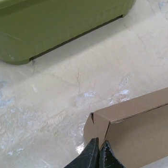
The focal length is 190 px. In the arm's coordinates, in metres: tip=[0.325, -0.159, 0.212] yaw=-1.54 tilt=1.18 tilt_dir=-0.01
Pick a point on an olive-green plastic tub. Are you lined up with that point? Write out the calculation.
Olive-green plastic tub: pixel (49, 23)
Spot straight below the gripper: (93, 161)
Offset right in the image ≈ -0.079 m
Offset up in the image ≈ 0.209 m
Image right, in the arm's axes = (cos(yaw), sin(yaw)) = (cos(-1.54), sin(-1.54)) = (0.031, -1.000)
Image up, in the arm's axes = (-sin(yaw), cos(yaw)) = (1.000, 0.031)
Move = offset right × image right + offset up × image up = -0.079 × (0.031, -1.000) + 0.209 × (1.000, 0.031) = (0.207, 0.085) m
New position = tip + move = (0.325, -0.159) + (0.207, 0.085) = (0.532, -0.074) m
Length of the move = √(0.207² + 0.085²) = 0.224 m
Lined up (within 0.02 m)? 0.224 ≥ 0.02, so no
